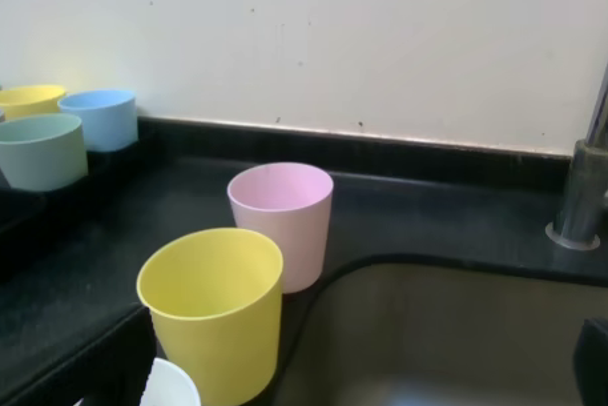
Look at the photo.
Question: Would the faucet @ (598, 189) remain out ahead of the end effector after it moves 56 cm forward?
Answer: no

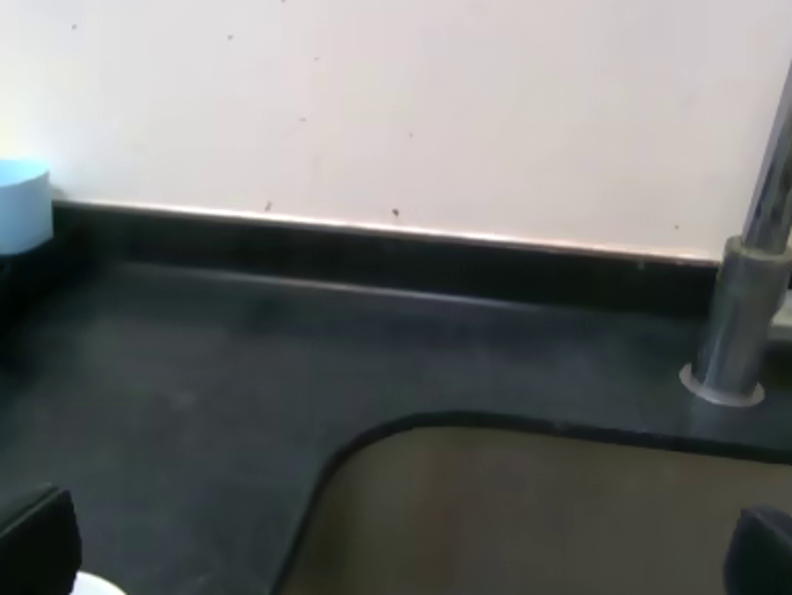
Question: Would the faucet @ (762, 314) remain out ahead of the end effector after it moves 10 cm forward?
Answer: yes

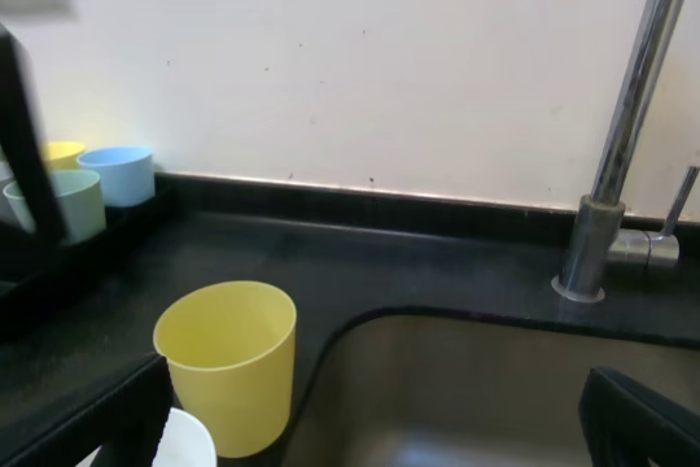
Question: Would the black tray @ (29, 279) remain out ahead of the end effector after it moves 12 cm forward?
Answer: yes

